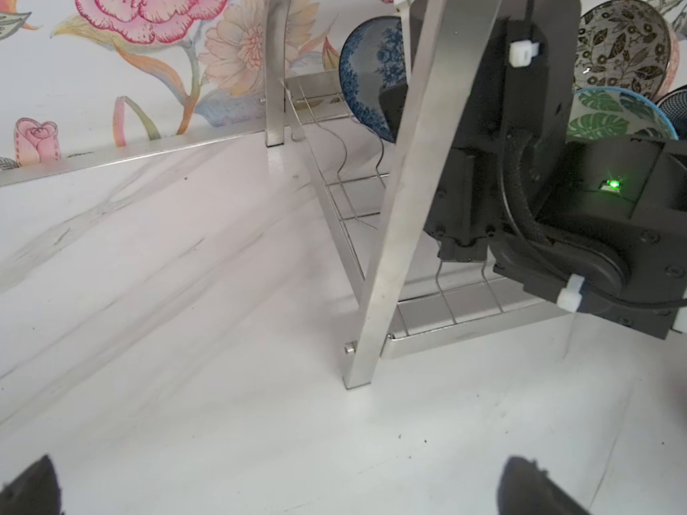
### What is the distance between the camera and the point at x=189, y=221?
42.1 centimetres.

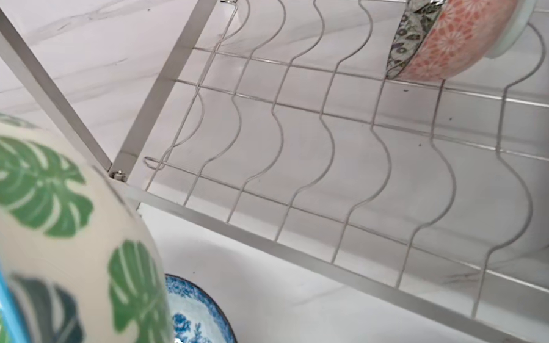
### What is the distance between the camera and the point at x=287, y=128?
40.2 centimetres.

